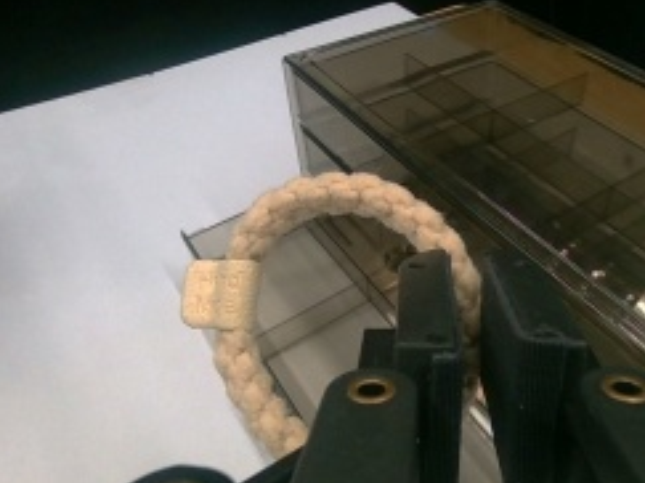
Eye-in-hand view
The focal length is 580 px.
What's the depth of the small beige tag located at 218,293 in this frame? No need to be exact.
10 centimeters.
